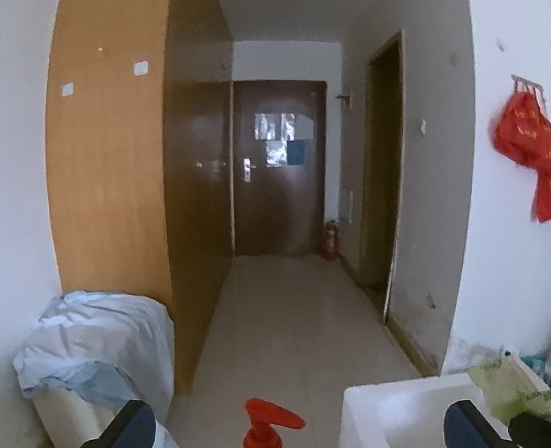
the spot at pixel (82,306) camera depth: 131.7cm
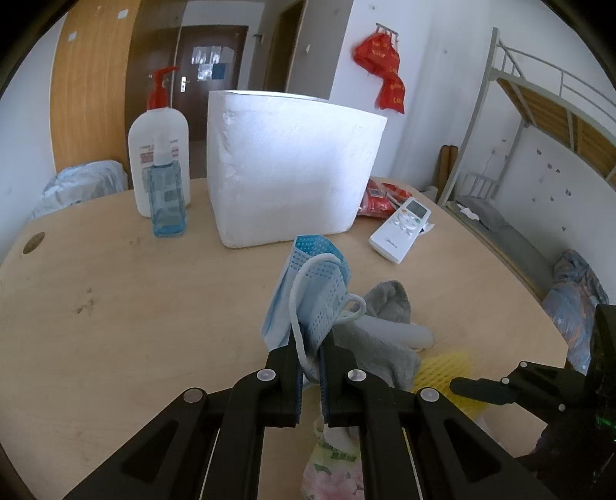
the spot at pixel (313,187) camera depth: 23.6cm
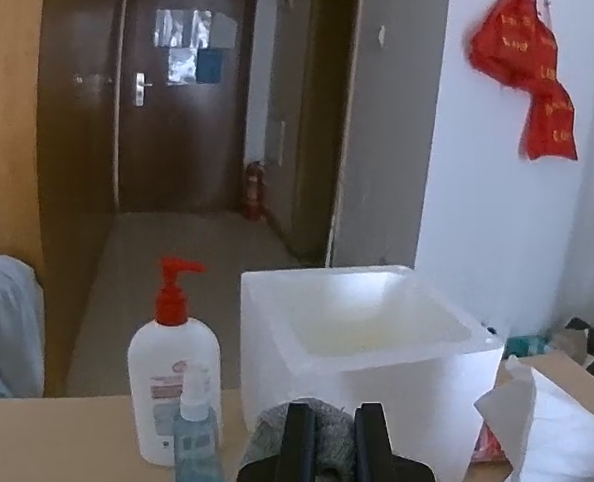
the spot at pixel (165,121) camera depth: 382.9cm
